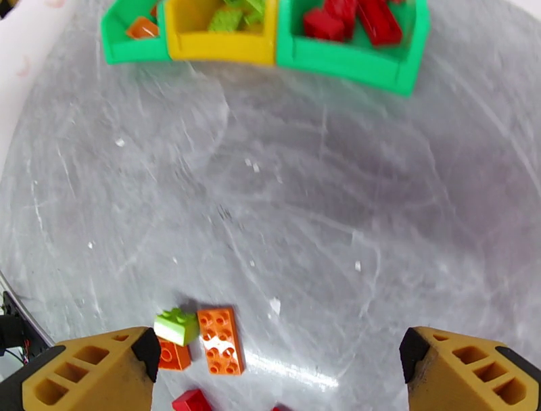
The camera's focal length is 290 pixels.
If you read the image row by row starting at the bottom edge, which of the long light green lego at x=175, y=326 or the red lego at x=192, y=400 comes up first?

the red lego

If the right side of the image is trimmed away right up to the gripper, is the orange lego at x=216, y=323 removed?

no

